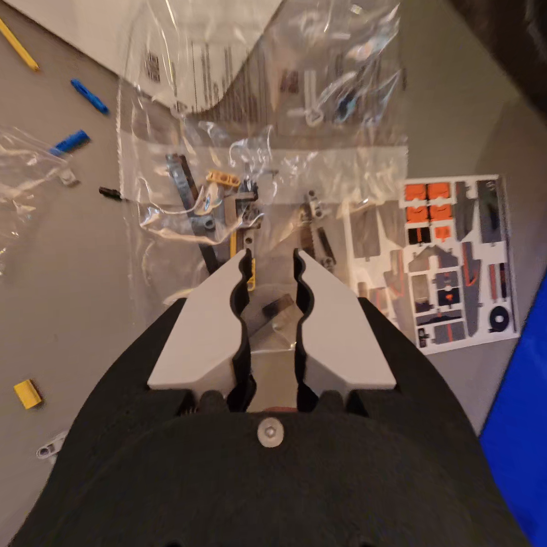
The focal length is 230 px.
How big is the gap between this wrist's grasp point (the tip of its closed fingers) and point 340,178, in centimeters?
8.6

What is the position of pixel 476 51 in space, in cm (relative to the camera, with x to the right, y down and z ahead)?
(18.1, -19.7, 20.4)

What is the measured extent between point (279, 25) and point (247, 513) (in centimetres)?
26.4

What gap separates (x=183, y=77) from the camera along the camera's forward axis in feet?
0.519

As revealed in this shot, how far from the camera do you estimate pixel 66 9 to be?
146 mm

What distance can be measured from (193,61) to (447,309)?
0.277 meters

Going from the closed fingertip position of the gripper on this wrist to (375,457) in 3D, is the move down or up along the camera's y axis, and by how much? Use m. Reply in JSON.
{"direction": "down", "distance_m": 0.052}

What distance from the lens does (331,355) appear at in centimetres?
7.0

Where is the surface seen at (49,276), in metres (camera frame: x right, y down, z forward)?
(-0.144, 0.002, 0.148)

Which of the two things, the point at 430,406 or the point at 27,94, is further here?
the point at 27,94

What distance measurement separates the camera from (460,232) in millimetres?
203

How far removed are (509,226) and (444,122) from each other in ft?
0.369

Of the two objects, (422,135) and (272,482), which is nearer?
(272,482)

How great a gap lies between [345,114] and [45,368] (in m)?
0.279

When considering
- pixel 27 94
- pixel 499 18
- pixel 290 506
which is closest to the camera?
pixel 290 506

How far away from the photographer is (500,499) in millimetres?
44

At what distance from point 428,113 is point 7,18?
0.993ft

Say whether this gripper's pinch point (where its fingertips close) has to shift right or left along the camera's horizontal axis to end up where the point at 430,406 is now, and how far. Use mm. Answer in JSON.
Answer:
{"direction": "right", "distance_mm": 39}

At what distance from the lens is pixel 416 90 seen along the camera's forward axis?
19.4cm

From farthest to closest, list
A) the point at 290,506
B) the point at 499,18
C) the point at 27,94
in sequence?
the point at 499,18, the point at 27,94, the point at 290,506

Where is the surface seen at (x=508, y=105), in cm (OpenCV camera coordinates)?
(21.6, -15.4, 21.1)

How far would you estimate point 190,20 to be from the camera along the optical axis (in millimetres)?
159

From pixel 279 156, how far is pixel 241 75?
0.062m

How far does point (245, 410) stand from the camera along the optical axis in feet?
0.555

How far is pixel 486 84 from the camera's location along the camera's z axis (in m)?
0.206

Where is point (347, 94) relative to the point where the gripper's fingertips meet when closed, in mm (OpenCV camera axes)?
(58, -128, 30)

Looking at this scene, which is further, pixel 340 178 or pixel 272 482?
pixel 340 178
